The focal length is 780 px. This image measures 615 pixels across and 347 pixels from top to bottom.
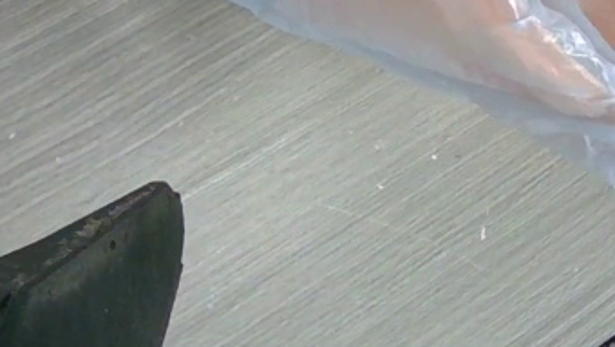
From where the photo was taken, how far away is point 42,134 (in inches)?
15.09

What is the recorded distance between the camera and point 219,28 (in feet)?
1.279

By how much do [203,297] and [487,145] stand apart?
175 millimetres

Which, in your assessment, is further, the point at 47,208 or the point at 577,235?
the point at 577,235

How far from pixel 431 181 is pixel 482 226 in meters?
0.044

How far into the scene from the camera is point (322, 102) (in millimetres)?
412

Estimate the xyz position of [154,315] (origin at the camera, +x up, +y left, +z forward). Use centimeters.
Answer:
(-2.4, 2.5, 14.1)

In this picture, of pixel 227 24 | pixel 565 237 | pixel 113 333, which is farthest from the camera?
pixel 565 237

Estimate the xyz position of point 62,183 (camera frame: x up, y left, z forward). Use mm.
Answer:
(-4, 114, 391)

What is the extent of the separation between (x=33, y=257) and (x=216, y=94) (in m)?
0.291

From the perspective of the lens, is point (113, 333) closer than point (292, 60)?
Yes

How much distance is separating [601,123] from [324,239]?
26.9 cm

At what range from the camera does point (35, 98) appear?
0.379m

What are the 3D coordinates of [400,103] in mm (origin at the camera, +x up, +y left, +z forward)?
(38, -51, 422)

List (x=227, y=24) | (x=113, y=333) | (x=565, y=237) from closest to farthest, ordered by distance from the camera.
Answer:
(x=113, y=333)
(x=227, y=24)
(x=565, y=237)

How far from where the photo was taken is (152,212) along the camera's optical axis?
137mm

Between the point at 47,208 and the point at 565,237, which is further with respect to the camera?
the point at 565,237

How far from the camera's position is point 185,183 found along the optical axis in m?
0.405

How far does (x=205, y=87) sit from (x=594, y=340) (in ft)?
0.965

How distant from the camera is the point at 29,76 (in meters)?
0.376

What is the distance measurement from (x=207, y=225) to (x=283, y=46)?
99mm

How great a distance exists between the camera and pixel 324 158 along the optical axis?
0.419 m

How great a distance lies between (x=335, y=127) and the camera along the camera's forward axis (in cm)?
41.6
